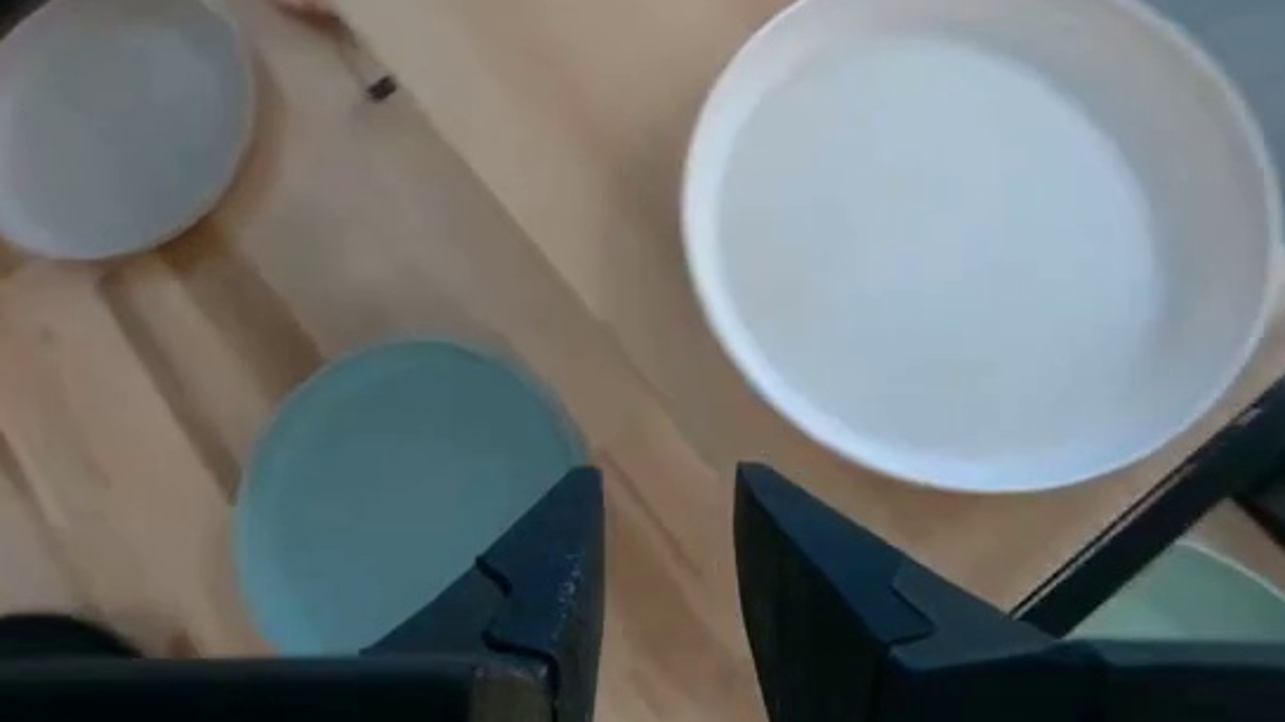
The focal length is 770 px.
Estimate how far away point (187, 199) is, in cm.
46.5
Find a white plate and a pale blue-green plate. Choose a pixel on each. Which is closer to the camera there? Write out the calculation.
White plate: pixel (986, 204), depth ≈ 26.2 cm
Pale blue-green plate: pixel (420, 440), depth ≈ 41.9 cm
Compare the depths: 26.2 < 41.9
Closer to the camera: white plate
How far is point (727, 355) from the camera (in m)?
0.264
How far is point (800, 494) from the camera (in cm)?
9.4
